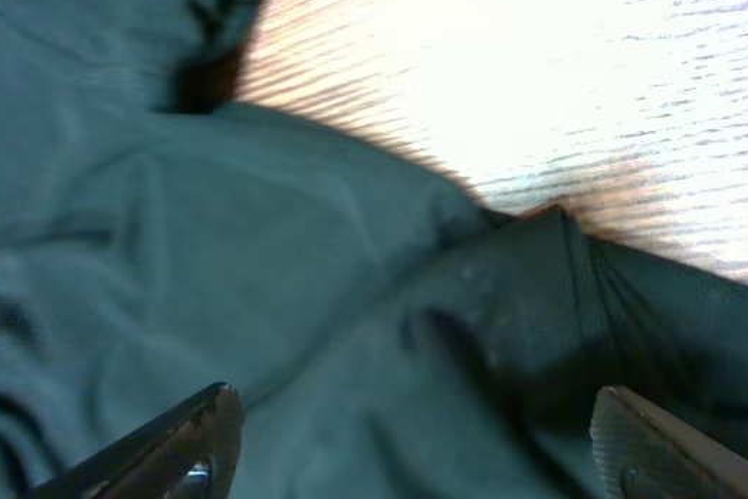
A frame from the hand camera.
Which vertical edge of the frame is not the closest one to the wood grain at (x=655, y=102), left or right?
left
Coming at the wood grain at (x=655, y=102) from the side nearest the gripper: is that from the left or right in the image?
left
One statement says the grey garment at (x=213, y=246) is right of the image centre; another says it is left. Which should be accepted, the second or the first?
the second
Does moving the grey garment at (x=213, y=246) to the image centre require decreasing its x-coordinate?
no
